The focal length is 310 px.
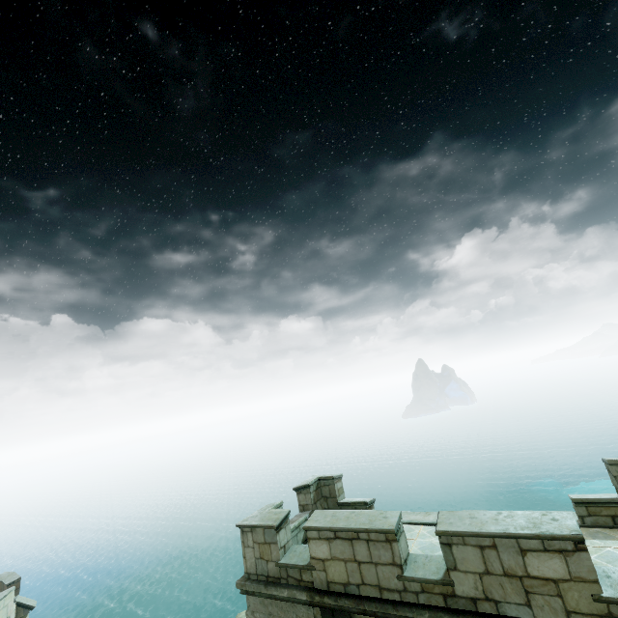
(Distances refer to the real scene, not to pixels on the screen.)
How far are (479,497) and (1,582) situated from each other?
92714mm

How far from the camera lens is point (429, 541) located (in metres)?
7.98

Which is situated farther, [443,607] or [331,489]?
[331,489]

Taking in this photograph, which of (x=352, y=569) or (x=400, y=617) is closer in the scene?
(x=400, y=617)

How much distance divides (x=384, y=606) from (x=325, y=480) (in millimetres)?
4749

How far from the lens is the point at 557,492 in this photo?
63844 millimetres

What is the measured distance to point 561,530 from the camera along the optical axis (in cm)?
499

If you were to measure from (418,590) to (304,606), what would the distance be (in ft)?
9.20

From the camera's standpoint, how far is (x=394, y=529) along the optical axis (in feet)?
20.3

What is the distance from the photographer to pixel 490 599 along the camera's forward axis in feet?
17.4

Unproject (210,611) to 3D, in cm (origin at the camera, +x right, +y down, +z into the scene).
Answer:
(-1683, 5198, 5306)

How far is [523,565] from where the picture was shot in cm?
512

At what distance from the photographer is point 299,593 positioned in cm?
689

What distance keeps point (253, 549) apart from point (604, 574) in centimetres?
706

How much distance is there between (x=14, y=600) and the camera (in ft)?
59.5

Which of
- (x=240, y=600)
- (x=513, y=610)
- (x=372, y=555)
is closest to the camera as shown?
(x=513, y=610)

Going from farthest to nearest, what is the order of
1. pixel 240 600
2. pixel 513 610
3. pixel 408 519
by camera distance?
pixel 240 600, pixel 408 519, pixel 513 610

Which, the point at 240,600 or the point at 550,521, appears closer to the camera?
the point at 550,521

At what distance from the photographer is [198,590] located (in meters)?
57.1

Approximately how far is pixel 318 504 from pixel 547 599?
6719mm

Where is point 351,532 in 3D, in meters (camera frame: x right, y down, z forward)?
(0.90, 4.80, 6.64)

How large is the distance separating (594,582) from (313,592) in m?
5.14

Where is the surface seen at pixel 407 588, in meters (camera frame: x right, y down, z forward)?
(1.89, 5.38, 5.95)
